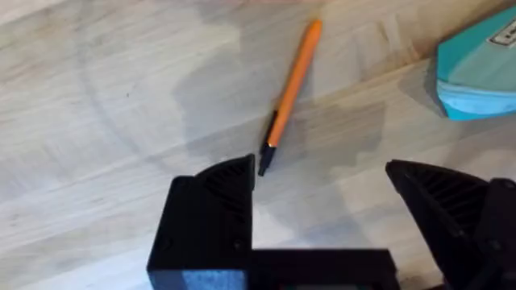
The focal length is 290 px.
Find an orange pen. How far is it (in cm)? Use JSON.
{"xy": [312, 35], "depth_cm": 24.2}
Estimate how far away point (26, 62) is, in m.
0.24
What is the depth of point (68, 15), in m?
0.23
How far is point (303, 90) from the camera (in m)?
0.27
